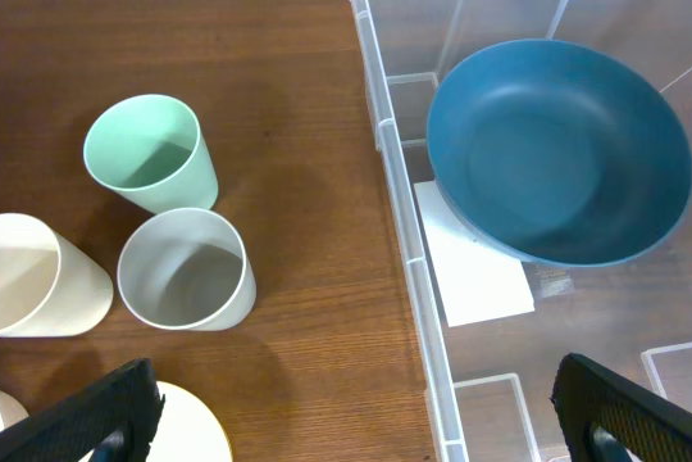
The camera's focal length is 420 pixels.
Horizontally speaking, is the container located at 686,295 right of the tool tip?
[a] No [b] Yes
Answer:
b
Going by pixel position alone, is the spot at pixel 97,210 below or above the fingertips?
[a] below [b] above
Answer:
b
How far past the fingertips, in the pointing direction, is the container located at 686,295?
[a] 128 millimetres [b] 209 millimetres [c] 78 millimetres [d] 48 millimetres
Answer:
b
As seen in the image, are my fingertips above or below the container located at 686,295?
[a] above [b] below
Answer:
b
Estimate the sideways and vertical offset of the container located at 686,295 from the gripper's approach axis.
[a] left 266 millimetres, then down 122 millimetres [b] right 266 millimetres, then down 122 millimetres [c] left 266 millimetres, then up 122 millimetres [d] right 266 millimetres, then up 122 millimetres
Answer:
b
